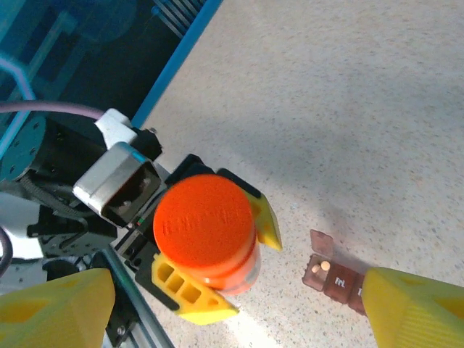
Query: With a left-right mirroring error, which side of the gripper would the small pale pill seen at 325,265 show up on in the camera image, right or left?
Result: left
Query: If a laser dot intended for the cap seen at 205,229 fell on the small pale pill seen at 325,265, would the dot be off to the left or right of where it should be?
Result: right
